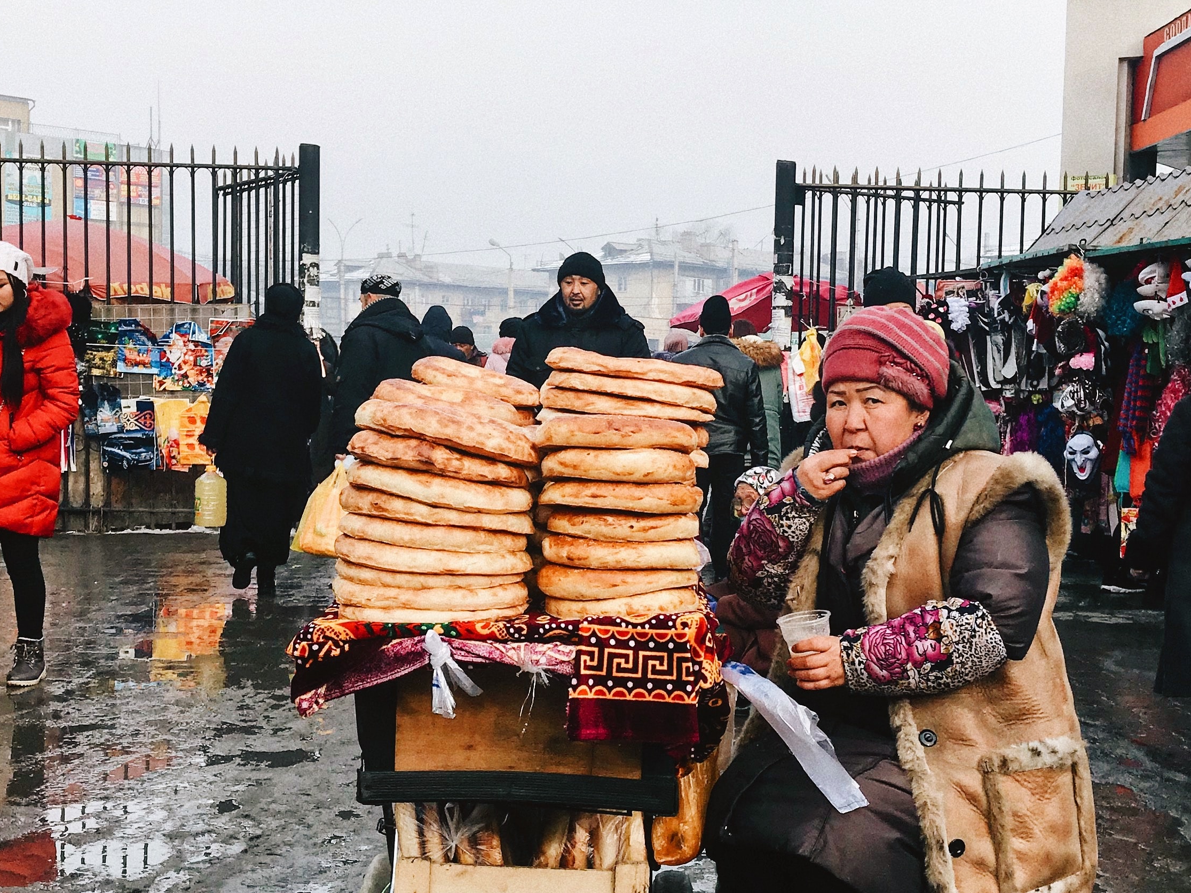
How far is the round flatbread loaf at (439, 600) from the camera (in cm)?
328.5
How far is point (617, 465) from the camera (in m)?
3.408
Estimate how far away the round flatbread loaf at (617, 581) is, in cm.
336.7
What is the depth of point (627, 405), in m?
3.543
